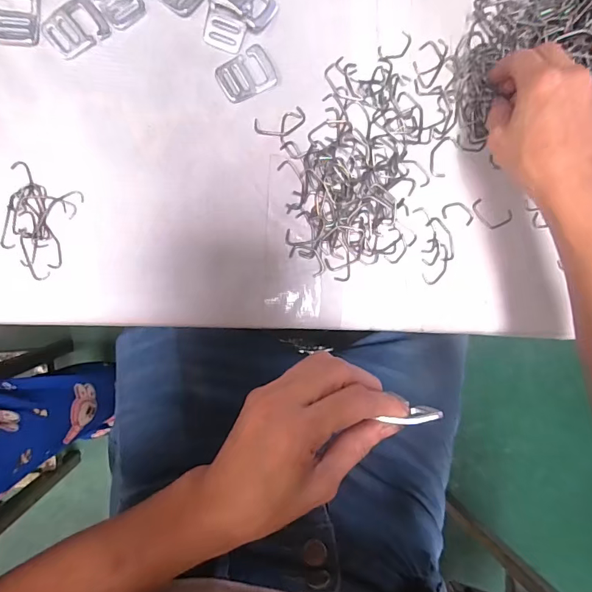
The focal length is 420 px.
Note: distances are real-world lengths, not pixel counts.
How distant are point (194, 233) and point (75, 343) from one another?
89.7 centimetres

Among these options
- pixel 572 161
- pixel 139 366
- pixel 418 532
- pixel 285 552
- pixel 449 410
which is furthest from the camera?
pixel 449 410

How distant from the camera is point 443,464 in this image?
1.538ft

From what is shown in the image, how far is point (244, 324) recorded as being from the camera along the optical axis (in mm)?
342

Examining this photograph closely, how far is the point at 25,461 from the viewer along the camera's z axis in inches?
19.95

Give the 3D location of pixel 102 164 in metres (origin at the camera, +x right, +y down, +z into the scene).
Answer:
(-0.150, -0.102, 0.324)

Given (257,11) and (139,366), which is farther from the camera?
(139,366)

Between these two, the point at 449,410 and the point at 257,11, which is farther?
the point at 449,410

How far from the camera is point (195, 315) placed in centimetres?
33.3

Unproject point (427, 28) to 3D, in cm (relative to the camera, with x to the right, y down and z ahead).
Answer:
(11.1, -22.7, 36.2)

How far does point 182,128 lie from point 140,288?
0.131 metres

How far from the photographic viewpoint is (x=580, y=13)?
0.347m

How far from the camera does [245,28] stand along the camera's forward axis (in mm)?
336

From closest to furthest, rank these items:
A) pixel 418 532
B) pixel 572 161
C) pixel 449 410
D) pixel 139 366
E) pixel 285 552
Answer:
pixel 572 161
pixel 285 552
pixel 418 532
pixel 139 366
pixel 449 410

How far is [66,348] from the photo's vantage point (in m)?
1.045

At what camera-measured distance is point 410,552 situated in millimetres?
355

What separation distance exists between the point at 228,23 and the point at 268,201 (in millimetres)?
142

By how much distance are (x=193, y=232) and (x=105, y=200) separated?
7.0cm

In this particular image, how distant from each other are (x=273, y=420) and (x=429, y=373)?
1.147 ft

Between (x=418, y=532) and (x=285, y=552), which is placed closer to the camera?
(x=285, y=552)

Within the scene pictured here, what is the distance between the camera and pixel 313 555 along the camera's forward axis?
30.6 cm

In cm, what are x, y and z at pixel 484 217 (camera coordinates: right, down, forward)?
(16.5, -6.9, 37.2)

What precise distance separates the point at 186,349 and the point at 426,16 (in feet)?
1.235
